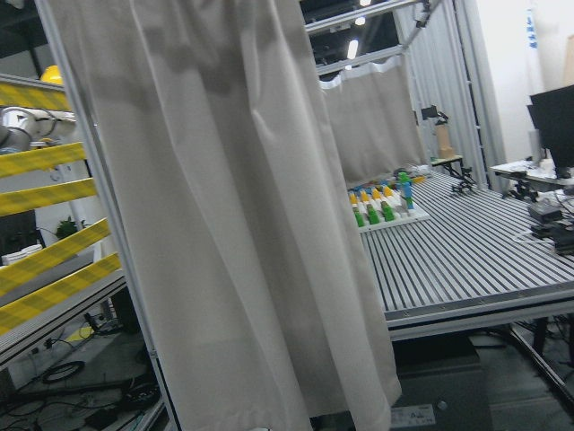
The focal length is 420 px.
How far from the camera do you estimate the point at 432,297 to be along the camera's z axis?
3.093ft
